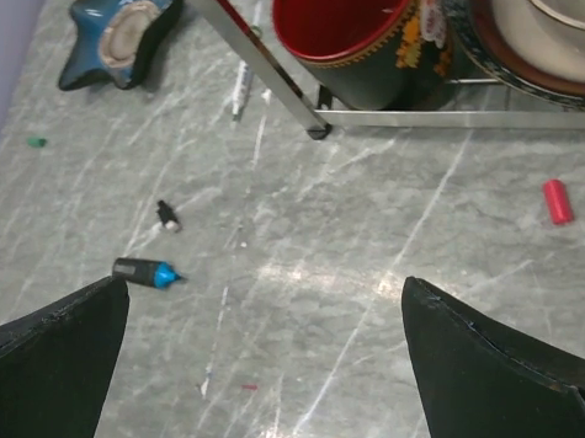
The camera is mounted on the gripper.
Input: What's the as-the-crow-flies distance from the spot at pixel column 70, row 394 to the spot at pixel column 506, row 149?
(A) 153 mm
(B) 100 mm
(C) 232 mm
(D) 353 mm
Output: (D) 353 mm
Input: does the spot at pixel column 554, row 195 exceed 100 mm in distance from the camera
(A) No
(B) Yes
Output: (B) Yes
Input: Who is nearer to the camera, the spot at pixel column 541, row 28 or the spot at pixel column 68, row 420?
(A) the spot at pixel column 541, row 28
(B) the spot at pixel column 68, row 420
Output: (B) the spot at pixel column 68, row 420
